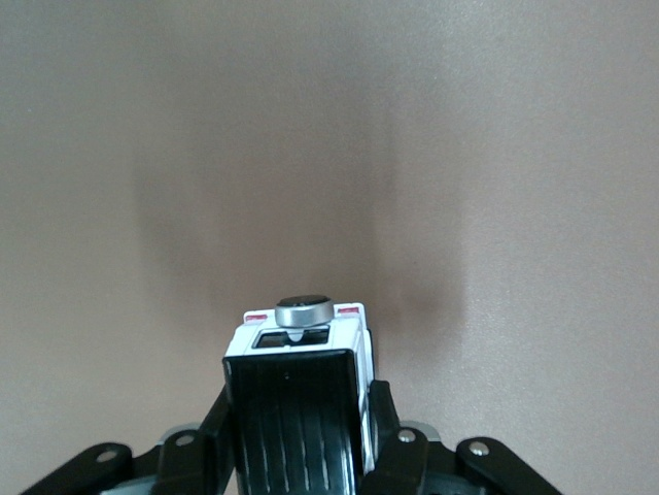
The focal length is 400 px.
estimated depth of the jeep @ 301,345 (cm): 12.6
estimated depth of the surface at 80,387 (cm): 20.0
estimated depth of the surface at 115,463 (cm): 10.4
